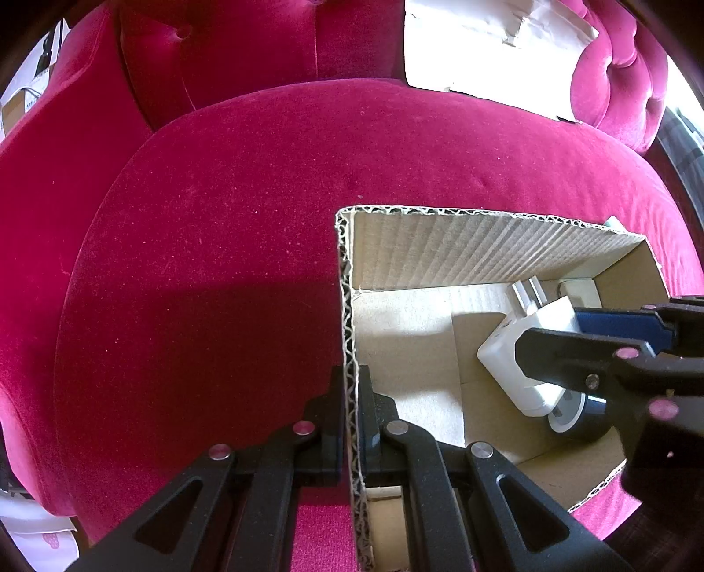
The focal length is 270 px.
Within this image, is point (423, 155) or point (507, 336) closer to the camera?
point (507, 336)

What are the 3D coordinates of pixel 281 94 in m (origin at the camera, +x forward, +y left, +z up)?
(0.245, 0.079, 0.249)

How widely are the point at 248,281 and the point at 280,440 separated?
10.5cm

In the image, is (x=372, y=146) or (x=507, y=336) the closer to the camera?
(x=507, y=336)

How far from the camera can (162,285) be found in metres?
0.15

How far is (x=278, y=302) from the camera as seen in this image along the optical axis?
149 millimetres

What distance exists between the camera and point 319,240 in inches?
6.45

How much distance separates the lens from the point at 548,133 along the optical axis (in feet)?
0.72

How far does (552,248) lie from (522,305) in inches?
1.59

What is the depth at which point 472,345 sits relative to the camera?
13.6cm

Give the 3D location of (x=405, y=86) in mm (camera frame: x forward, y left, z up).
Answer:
(242, -70, 260)

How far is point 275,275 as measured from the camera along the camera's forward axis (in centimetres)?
15.5

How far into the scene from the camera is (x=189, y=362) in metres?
0.14

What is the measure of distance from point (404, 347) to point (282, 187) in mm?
140

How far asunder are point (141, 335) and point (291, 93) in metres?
0.29

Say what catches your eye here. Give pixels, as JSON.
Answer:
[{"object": "larger white charger", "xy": [515, 371]}]

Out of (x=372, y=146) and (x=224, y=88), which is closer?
(x=372, y=146)

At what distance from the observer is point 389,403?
3.79 inches
